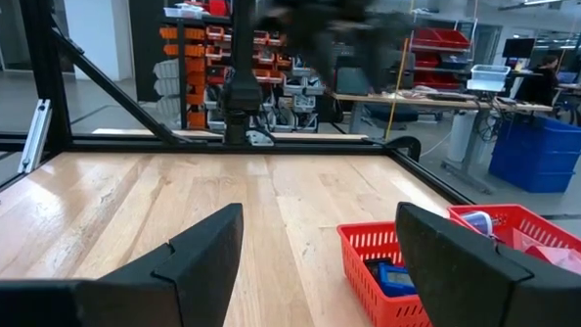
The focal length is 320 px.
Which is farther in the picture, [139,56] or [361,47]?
[139,56]

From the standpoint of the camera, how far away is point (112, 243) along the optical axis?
384 mm

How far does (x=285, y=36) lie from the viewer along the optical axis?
312mm

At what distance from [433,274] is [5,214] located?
1.790 feet

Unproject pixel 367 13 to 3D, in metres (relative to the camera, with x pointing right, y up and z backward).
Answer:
(0.079, 0.155, -0.324)

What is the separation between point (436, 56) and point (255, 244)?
402.2cm

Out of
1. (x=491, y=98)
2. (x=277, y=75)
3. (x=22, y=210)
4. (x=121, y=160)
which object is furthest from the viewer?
(x=491, y=98)

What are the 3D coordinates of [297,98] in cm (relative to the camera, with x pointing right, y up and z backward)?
(5.2, 47.0, -227.9)

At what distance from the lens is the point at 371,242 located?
358 mm

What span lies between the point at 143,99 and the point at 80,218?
3605 millimetres

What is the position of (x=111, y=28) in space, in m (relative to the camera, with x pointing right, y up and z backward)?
(-2.514, 1.883, -4.347)

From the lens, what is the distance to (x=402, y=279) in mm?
310

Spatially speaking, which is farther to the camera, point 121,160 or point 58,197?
point 121,160

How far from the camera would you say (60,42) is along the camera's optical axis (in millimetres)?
584

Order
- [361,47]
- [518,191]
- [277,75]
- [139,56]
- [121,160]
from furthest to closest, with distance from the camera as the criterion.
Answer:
[139,56] > [518,191] > [277,75] > [121,160] > [361,47]

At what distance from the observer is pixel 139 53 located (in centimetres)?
349.1

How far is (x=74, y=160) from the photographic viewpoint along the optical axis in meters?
0.617

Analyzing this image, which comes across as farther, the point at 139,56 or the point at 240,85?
the point at 139,56

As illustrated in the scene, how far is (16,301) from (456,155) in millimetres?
3443

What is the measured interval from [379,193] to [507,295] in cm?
52.7

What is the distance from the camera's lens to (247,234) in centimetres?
42.3

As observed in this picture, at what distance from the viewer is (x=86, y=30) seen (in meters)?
4.325

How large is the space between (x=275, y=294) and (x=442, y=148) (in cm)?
382.5
